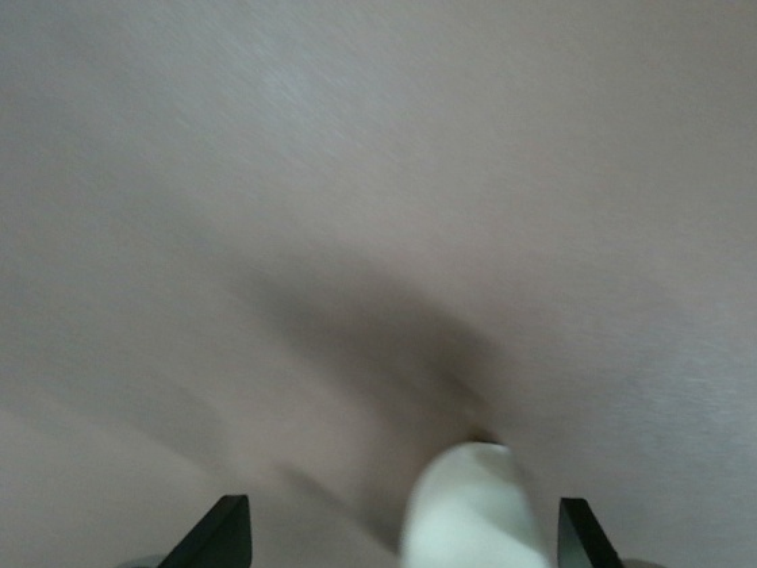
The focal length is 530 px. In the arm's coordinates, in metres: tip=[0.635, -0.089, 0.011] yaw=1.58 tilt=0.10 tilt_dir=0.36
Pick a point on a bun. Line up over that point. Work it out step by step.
Bun: at (476, 548)
Going straight down, the gripper lands at: (403, 528)
Error right in the picture ≈ 0.021 m
Error up in the picture ≈ 0.004 m
Picture right, in the arm's axes = (cos(yaw), sin(yaw)) = (cos(1.58), sin(1.58)) = (-0.009, 1.000)
Picture up, in the arm's axes = (-sin(yaw), cos(yaw)) = (-1.000, -0.009)
Move = error right * picture right + error up * picture up = 0.021 * (-0.009, 1.000) + 0.004 * (-1.000, -0.009) = (-0.004, 0.021) m
Target = tip + move = (0.635, -0.089) + (-0.004, 0.021) = (0.631, -0.068) m
Length of the move = sqrt((-0.004)^2 + 0.021^2) = 0.021 m
Lined up to begin with (within 0.02 m)? 0.021 >= 0.02, so no
